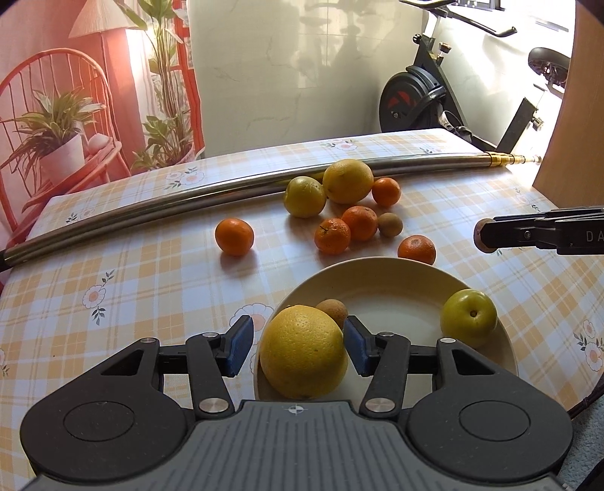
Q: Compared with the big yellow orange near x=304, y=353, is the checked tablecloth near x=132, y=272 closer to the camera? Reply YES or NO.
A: NO
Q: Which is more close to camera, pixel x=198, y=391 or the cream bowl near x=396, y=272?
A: That's pixel x=198, y=391.
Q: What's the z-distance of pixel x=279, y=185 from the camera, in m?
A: Somewhere near 0.338 meters.
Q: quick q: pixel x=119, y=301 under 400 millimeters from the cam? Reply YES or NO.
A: YES
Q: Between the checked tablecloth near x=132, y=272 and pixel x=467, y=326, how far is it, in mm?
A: Just about 307 millimeters.
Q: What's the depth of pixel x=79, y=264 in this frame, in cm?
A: Approximately 26.5 centimeters.
